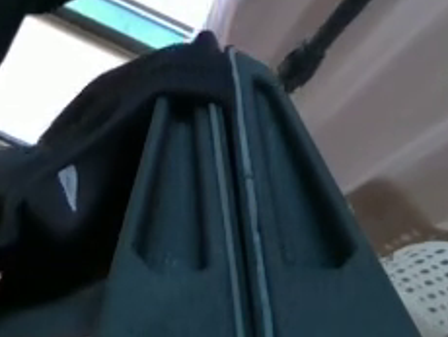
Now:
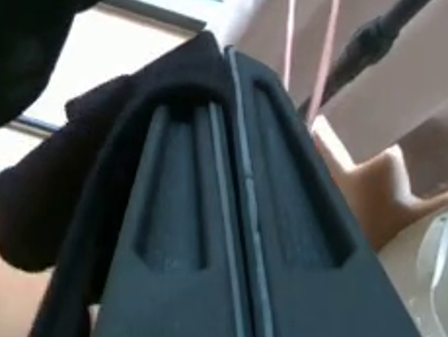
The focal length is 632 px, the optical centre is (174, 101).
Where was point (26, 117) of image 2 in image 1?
out of view
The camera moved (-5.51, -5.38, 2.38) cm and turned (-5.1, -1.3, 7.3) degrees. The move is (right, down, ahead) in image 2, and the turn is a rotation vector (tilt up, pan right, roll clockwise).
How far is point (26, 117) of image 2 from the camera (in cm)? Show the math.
Same point in image 1: out of view, so can't triangulate
Depth ≈ 132.3 cm
